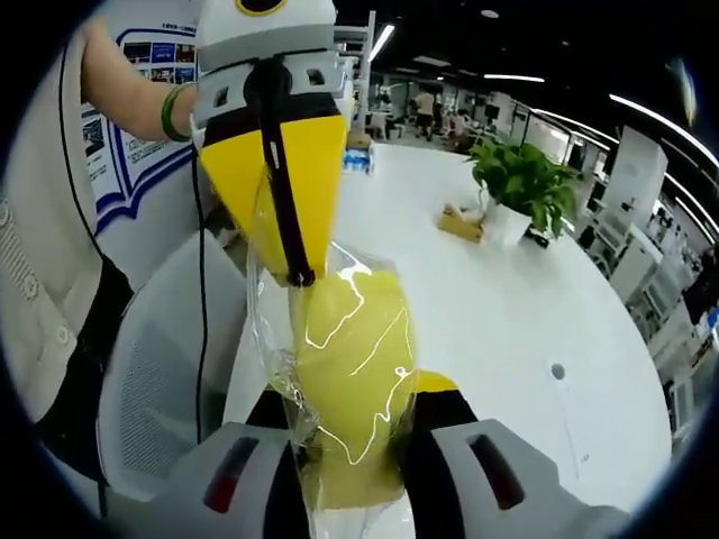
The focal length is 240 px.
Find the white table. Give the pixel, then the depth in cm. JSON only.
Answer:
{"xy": [528, 303], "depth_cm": 46.0}

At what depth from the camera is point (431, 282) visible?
1.636ft

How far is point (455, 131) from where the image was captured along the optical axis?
4.796 m

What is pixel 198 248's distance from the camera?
335mm

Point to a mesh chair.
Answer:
[158,382]

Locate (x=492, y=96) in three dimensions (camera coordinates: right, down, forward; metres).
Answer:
(3.136, -4.058, 3.917)

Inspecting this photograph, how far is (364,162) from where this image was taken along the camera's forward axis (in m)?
1.027

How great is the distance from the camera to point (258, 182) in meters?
0.060

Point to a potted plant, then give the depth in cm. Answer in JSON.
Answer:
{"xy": [519, 185], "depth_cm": 46.2}

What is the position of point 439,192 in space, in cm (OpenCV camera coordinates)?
(32.4, -30.3, 91.0)

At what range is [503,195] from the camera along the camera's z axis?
1.778ft

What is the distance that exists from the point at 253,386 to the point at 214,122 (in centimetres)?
35.0

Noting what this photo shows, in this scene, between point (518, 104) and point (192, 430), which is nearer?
point (192, 430)

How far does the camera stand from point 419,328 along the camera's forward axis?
0.406 m

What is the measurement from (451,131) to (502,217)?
18.414 feet

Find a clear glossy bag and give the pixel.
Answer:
[337, 337]

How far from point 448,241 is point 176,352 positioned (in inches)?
26.26

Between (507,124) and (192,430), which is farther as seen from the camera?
(507,124)

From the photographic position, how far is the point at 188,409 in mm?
244

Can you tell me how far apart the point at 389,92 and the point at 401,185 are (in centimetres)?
536.6

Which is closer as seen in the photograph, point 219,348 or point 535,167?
point 219,348
